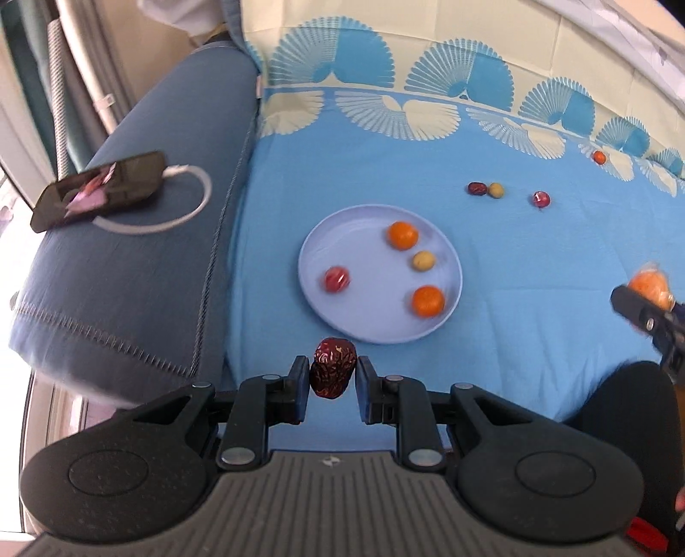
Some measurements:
If a robot asked for the leftmost of the yellowish fruit @ [424, 260] and the phone picked the yellowish fruit @ [424, 260], did it make a mistake?
=> yes
If the yellowish fruit @ [424, 260] and the phone were swept rightward together in the camera's view, which of the yellowish fruit @ [424, 260] or the phone would be at the back, liable to be bumped from behind?
=> the phone
